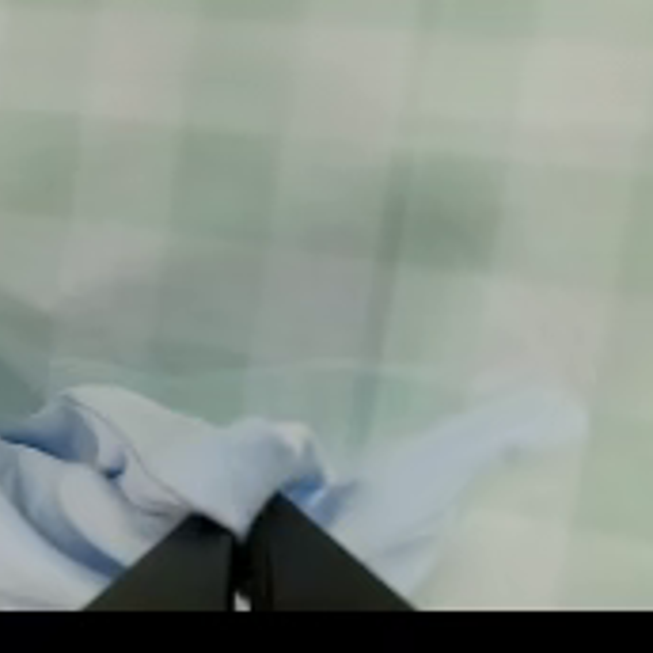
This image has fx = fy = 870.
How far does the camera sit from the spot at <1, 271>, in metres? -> approximately 0.322 m
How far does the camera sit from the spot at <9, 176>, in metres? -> approximately 0.320 m
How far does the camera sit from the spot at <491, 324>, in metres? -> approximately 0.294 m
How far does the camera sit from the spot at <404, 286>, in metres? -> approximately 0.298 m
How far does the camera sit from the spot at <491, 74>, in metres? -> approximately 0.292 m
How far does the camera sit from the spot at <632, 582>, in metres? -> approximately 0.290 m
